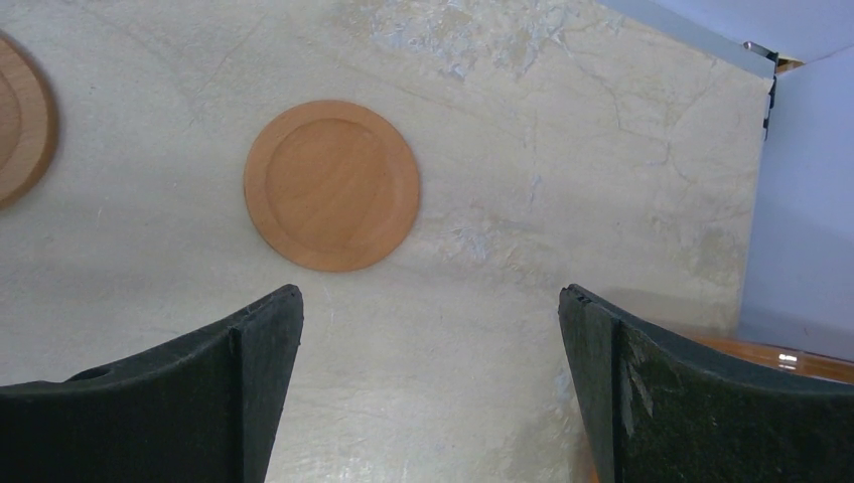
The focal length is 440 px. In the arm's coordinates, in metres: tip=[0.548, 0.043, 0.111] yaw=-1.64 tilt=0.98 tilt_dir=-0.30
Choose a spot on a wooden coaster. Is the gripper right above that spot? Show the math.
Wooden coaster: at (330, 175)
Where the gripper would land: (375, 283)
Gap right in the picture ~ -0.025 m
Gap up in the picture ~ 0.056 m
Picture right, in the arm's axes = (cos(yaw), sin(yaw)) = (cos(-1.64), sin(-1.64)) = (-0.069, -0.998)
Picture up, in the arm's axes = (-sin(yaw), cos(yaw)) = (0.998, -0.069)
Move = gap right * picture right + gap up * picture up = -0.025 * (-0.069, -0.998) + 0.056 * (0.998, -0.069) = (0.058, 0.021) m
Goal = tip + move = (0.548, 0.043) + (0.058, 0.021) = (0.606, 0.064) m
Length of the move = sqrt(0.058**2 + 0.021**2) = 0.062 m
Lined up (within 0.02 m)? 0.062 >= 0.02, so no
